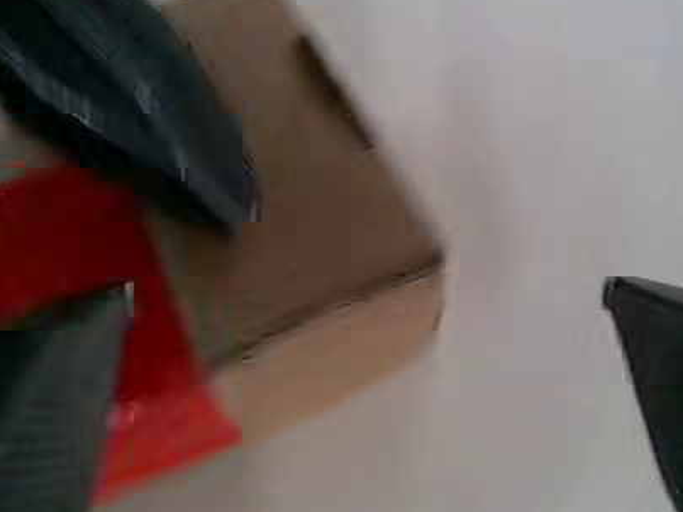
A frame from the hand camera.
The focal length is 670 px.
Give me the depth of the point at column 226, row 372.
The depth is 4.3 in.
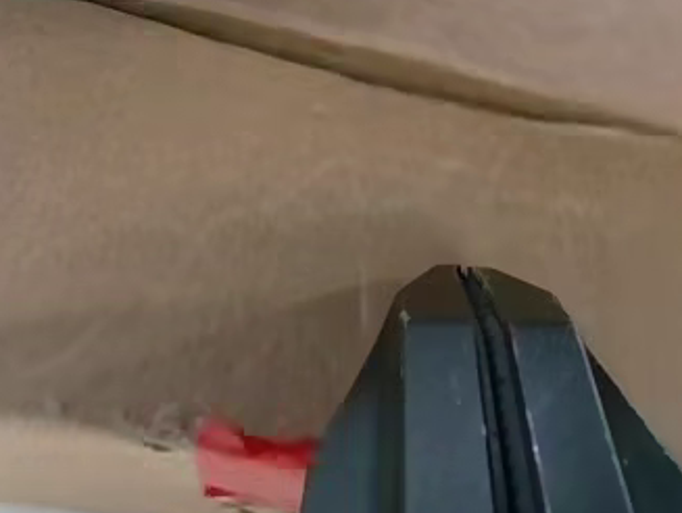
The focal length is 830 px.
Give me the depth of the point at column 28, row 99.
The depth is 4.2 in.
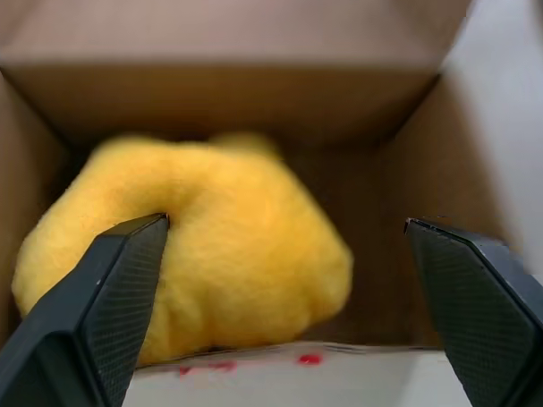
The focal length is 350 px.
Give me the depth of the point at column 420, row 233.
The depth is 3.8 in.
